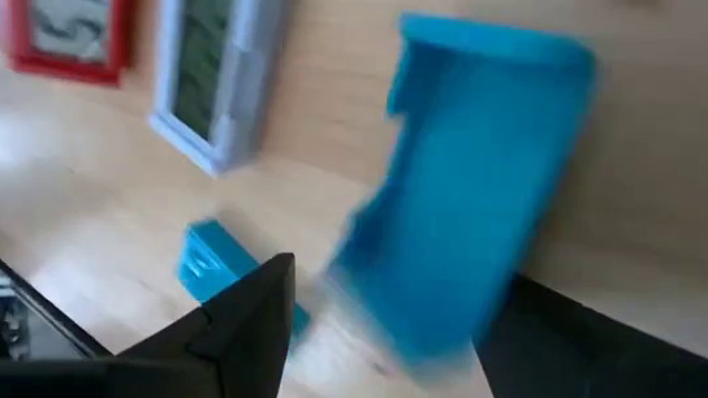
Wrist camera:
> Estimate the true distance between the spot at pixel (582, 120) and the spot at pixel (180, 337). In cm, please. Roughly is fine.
8 cm.
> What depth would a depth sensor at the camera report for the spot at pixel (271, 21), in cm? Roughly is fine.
11 cm.
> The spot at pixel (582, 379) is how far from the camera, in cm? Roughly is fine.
6 cm.
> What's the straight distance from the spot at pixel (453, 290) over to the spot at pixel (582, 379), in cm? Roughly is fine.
3 cm.
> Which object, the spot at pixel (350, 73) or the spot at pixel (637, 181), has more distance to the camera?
The spot at pixel (350, 73).
